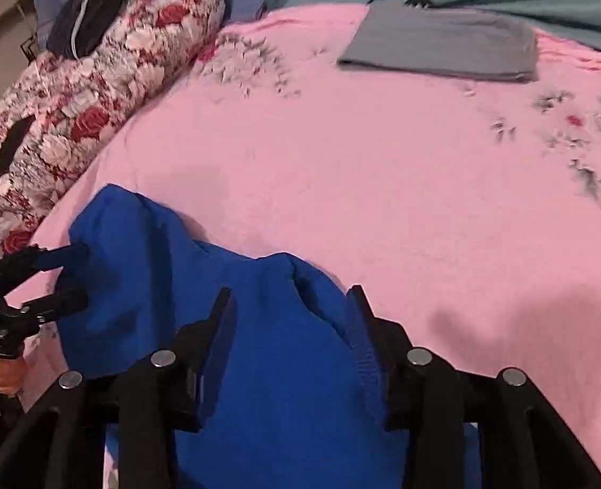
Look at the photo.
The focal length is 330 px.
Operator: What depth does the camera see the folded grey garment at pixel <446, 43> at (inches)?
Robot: Depth: 13.1 inches.
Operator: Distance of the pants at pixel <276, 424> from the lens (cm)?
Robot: That's 17.6 centimetres.
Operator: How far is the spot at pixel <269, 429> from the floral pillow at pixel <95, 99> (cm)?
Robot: Close to 56.0 centimetres.
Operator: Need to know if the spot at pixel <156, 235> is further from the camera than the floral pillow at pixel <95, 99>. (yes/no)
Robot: No
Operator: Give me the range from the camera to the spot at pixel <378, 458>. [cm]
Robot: Approximately 14.3 centimetres.
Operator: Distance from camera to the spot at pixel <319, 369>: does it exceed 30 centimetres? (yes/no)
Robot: No
